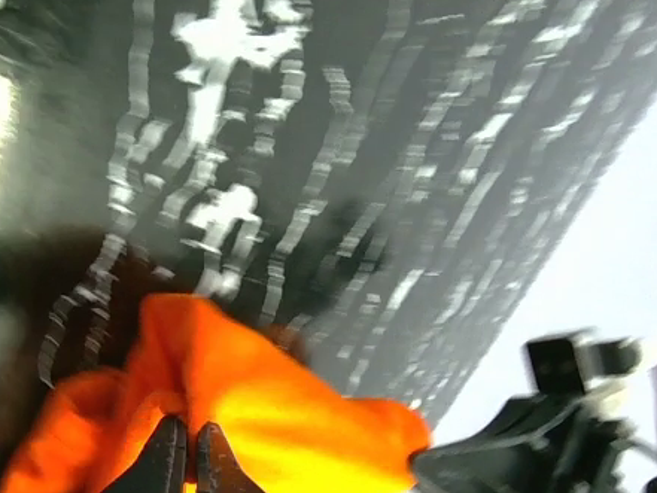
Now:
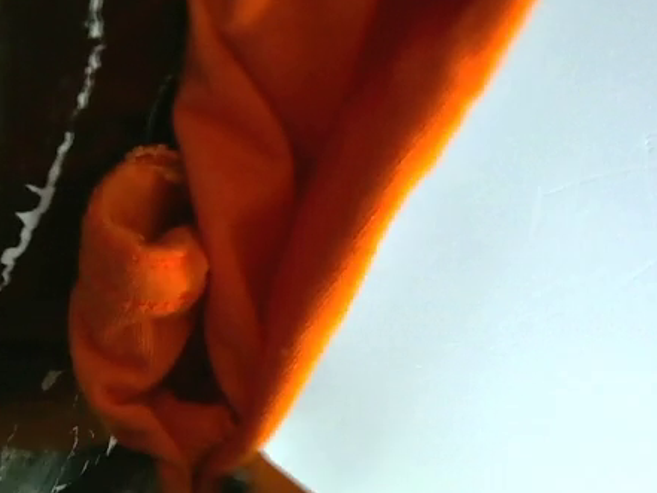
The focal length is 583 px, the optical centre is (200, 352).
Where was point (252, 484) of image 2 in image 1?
on the gripper
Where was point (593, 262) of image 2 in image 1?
out of view
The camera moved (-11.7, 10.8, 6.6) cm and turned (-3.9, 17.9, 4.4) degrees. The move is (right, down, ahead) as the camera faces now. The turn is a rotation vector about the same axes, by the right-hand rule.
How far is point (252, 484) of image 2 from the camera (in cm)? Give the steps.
Match in image 1: it moves with the camera, so can't triangulate
Depth ≈ 9.5 cm
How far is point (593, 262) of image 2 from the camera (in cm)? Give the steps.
Match in image 1: out of view, so can't triangulate
Depth ≈ 65.0 cm
